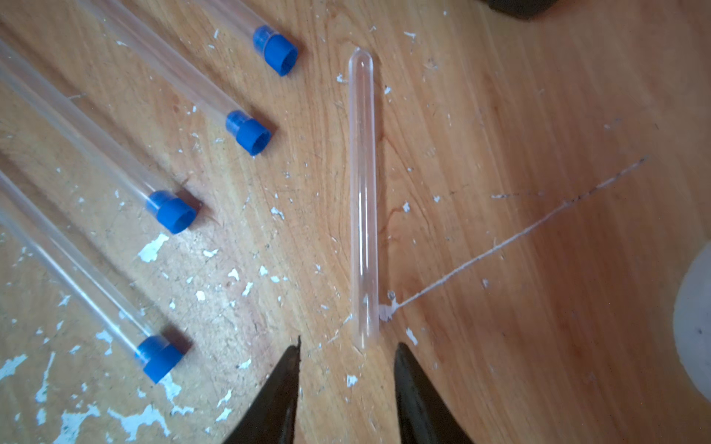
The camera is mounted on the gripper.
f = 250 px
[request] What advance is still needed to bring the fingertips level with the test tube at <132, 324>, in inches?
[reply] 1.6 inches
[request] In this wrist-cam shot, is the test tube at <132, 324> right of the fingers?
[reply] no
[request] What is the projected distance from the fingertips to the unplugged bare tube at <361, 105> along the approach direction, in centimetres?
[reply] 9.4 centimetres
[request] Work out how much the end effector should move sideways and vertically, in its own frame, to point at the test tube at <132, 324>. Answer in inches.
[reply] left by 5.1 inches, down by 1.2 inches
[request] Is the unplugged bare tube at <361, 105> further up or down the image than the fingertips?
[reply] up
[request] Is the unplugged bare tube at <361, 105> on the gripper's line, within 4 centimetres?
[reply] no
